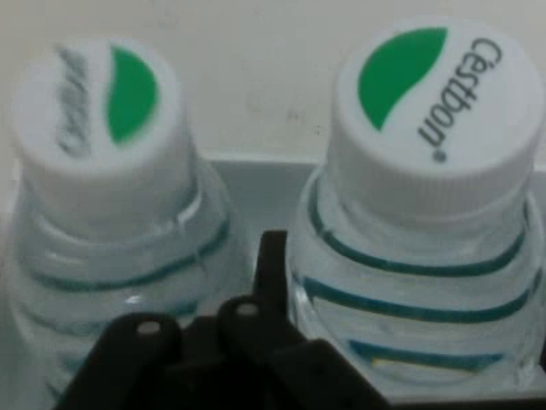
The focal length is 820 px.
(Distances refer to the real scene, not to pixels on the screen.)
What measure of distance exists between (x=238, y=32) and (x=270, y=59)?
2.3cm

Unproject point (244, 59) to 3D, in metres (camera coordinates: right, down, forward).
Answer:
(-0.013, -0.068, 0.381)

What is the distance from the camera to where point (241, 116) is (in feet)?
1.192

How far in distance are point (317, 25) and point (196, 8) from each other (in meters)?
0.060

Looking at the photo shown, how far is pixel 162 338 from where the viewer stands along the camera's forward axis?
135 millimetres

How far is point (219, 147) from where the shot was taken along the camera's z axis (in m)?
0.354

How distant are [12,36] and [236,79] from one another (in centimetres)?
10.8

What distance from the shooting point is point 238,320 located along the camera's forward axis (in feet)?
0.452

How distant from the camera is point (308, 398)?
108 mm

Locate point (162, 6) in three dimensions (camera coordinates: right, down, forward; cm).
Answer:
(-5.4, -9.7, 39.7)

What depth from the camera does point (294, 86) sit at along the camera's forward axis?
373mm

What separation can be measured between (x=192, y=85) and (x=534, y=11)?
0.172m

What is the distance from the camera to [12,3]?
39.4 cm

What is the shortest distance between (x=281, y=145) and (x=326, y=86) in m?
0.040

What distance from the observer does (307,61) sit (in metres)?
0.381

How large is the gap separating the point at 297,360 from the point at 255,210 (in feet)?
0.500

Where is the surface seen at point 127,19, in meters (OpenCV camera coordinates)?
(-0.070, -0.089, 0.391)

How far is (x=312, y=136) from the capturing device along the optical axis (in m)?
0.358
